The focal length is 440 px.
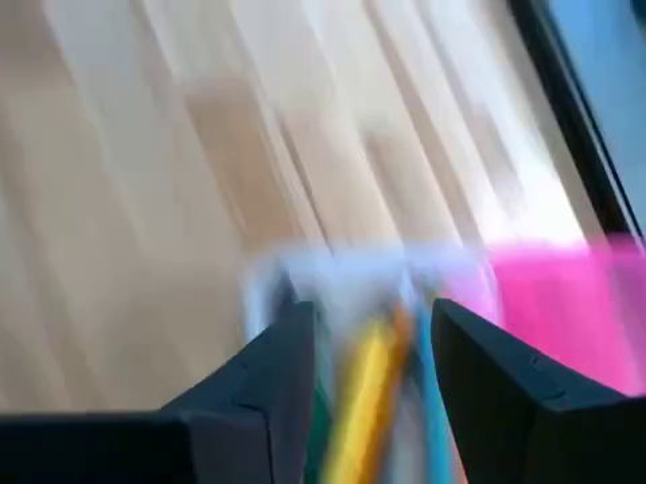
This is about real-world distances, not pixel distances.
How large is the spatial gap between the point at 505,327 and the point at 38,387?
246 mm

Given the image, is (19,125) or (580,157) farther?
(580,157)

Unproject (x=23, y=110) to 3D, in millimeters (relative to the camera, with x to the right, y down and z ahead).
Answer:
(-128, -56, 188)

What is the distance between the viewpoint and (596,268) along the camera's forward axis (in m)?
0.292

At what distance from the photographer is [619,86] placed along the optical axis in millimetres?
1899

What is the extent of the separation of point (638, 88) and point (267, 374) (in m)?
2.494

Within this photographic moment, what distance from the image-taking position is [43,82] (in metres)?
0.193

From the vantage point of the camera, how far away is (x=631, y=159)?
183.3cm

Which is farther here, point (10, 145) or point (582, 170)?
point (582, 170)

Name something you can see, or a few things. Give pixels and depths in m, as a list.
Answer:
- yellow pencil (364, 383): 0.207 m

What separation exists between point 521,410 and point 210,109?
0.204 meters

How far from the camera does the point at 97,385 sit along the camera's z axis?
0.180 m

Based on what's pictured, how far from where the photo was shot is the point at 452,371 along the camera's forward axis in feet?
0.287

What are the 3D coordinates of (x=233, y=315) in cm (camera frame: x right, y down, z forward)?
(-4.2, 3.5, 20.8)

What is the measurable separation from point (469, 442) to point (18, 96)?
21.5 centimetres

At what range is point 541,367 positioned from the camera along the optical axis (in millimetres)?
67

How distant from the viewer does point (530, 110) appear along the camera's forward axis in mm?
329

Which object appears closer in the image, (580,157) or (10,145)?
(10,145)
